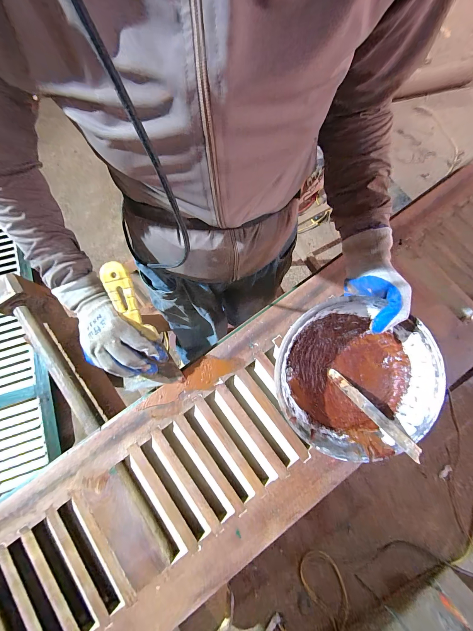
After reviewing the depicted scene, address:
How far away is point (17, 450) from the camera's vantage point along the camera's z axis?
3.513 feet

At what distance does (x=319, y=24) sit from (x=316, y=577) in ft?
5.27

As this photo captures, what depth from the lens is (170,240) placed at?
14.67 inches

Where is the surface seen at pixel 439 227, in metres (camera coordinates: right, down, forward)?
(0.372, -0.160, 0.465)

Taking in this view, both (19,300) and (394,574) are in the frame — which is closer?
(19,300)

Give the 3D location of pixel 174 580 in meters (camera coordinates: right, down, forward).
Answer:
(-0.085, 0.365, 0.349)

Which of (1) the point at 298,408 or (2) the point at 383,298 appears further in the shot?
(1) the point at 298,408

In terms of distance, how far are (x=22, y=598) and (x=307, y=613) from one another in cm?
116.4

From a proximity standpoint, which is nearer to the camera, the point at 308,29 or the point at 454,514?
the point at 308,29

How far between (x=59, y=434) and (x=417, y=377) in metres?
1.36

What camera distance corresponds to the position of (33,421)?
1.12 m

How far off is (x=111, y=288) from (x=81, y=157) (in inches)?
60.82

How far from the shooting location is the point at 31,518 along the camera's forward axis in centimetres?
36.8

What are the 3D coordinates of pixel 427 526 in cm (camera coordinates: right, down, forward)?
(81.2, 89.7, 107.9)

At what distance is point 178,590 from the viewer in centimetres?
34.6

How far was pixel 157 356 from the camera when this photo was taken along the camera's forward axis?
1.240 feet

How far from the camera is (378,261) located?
0.33 m

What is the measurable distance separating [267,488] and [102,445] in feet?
0.85

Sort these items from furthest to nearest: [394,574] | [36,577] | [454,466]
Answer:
[454,466]
[394,574]
[36,577]

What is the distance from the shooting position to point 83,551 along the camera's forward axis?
1.198 feet

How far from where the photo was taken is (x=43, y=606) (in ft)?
1.17

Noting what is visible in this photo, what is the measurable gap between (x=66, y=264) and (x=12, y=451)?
47.02 inches

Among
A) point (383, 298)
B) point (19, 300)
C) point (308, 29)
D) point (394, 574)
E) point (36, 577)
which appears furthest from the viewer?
point (394, 574)
